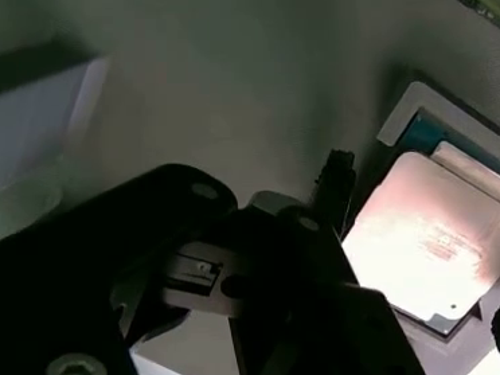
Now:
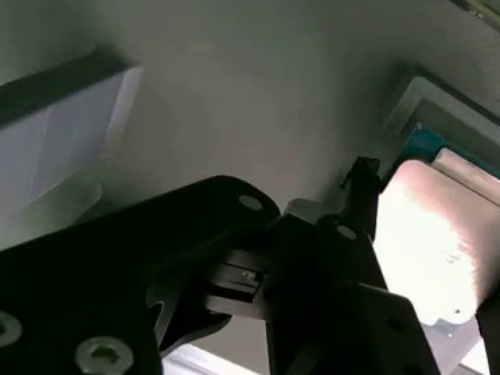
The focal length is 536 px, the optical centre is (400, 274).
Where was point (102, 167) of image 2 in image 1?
[66, 169]
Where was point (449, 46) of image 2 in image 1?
[451, 49]
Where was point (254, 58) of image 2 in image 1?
[235, 55]
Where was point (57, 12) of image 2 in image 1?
out of view
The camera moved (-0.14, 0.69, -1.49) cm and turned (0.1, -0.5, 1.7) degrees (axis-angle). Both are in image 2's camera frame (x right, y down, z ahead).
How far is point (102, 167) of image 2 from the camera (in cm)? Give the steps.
Match in image 1: (66, 169)
Lens distortion: small
With the camera's turn undone = (66, 169) rotated by (-0.1, 0.5, -1.7) degrees = (70, 180)
Shift in x = 70 - 102 = -32 px
Pixels from centre = 70 - 400 = -330 px
Depth = (focal length * move right - pixels from centre * move ahead) / shift = (536 * (-0.14) - (-330) * (-1.49)) / (-32) = (-75.04 - 491.7) / (-32) = -566.74 / (-32) = 17.7 cm
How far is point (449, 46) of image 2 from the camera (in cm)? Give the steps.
Match in image 1: (451, 49)
Lens distortion: small
With the camera's turn undone = (451, 49) rotated by (-0.1, 0.5, -1.7) degrees = (449, 48)
Shift in y = 48 - 46 = 2 px, too small to triangulate
Depth: about 14.7 cm
